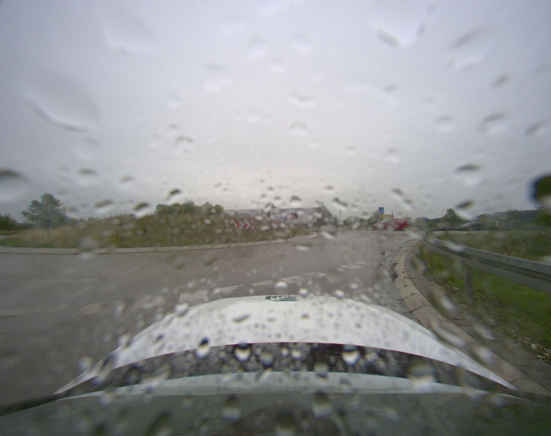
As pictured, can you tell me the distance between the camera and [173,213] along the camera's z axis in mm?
19347

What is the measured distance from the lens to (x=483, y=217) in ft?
137

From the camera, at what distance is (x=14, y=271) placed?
6.20m

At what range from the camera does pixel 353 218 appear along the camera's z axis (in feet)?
152

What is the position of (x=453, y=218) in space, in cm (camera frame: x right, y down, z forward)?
(3439, 24, 4082)

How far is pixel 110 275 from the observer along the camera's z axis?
562cm

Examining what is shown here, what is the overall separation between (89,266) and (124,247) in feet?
11.8

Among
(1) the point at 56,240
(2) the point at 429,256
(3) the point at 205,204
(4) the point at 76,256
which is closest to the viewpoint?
(2) the point at 429,256

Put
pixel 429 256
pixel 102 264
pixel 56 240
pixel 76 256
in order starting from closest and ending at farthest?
pixel 429 256 → pixel 102 264 → pixel 76 256 → pixel 56 240

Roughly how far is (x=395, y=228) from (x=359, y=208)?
25.6ft

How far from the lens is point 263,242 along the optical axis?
491 inches

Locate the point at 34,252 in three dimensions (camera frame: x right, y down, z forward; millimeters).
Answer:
(-11064, 1600, 9321)

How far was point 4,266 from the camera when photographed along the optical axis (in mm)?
6914

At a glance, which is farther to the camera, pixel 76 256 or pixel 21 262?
pixel 76 256

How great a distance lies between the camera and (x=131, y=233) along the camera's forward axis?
13.1 meters

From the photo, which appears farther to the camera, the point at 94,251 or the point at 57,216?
the point at 57,216

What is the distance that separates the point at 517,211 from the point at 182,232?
6267 centimetres

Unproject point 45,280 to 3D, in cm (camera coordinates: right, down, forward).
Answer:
(-593, 159, 523)

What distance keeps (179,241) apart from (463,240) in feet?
53.6

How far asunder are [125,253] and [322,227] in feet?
103

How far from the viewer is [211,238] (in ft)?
42.0

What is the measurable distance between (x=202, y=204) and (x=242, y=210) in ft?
46.1

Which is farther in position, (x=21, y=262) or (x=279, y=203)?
(x=279, y=203)
